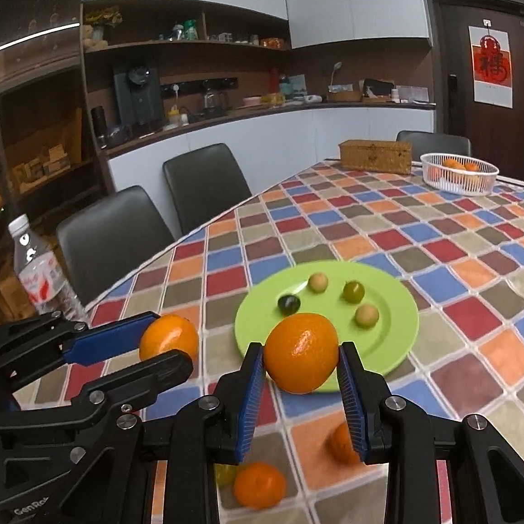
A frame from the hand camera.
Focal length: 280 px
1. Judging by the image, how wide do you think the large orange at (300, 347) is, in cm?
I'd say 3.1 cm.
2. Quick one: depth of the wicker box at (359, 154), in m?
Approximately 0.906 m.
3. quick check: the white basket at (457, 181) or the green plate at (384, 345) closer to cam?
Should be the green plate.
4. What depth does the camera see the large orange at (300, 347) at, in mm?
It's 107 mm away.
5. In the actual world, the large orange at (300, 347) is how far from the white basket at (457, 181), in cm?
Looks like 78.7 cm.
